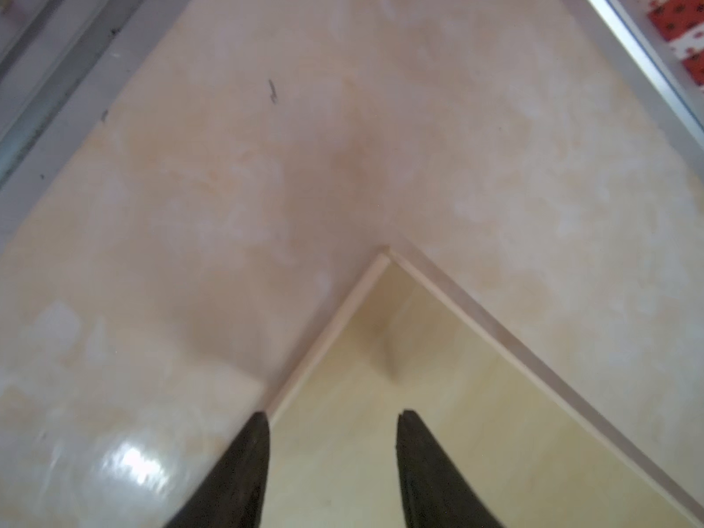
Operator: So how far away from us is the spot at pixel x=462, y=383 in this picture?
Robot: 124 mm
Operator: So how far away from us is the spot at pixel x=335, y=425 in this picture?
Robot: 112 mm
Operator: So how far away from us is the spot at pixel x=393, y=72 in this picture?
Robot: 108 mm
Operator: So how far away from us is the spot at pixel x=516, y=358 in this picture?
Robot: 130 mm
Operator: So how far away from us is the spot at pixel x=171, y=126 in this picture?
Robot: 92 mm
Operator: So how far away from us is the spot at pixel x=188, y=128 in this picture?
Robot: 93 mm
